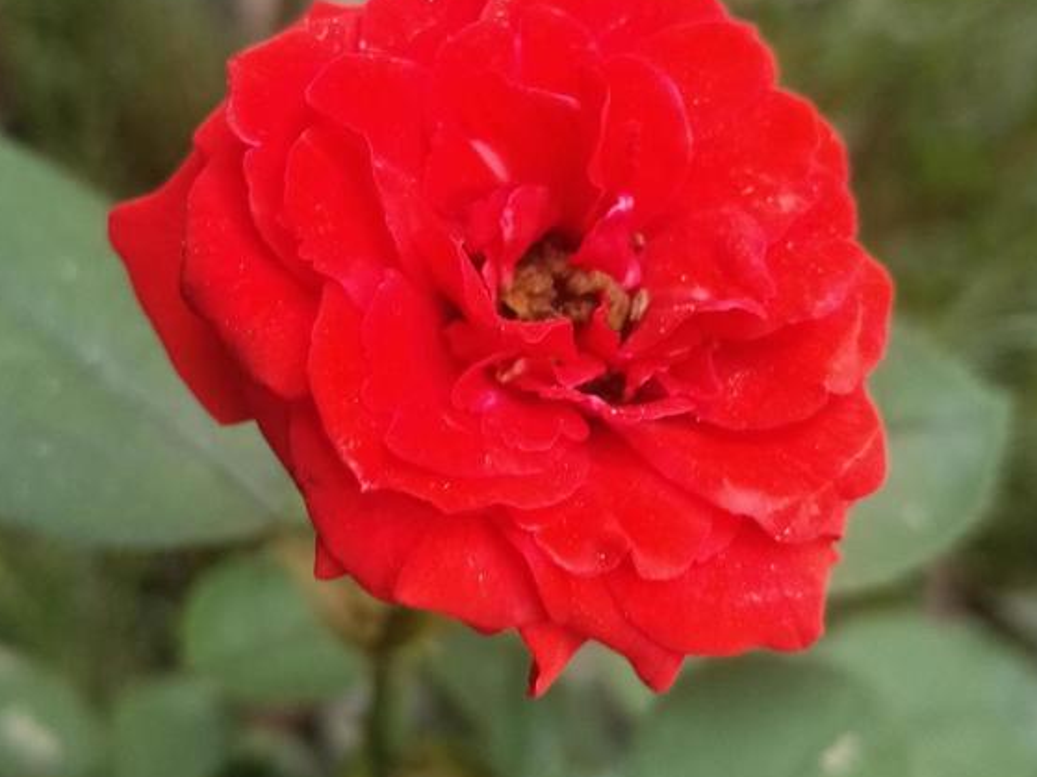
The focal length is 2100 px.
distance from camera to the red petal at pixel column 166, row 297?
~188 mm
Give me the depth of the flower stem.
~249 mm
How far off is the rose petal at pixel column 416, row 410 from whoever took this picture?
~178 mm
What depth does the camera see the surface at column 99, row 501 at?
~226 mm
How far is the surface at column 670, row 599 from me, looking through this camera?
~178 mm
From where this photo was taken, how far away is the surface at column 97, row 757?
~321 mm
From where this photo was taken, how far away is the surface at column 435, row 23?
~190 mm
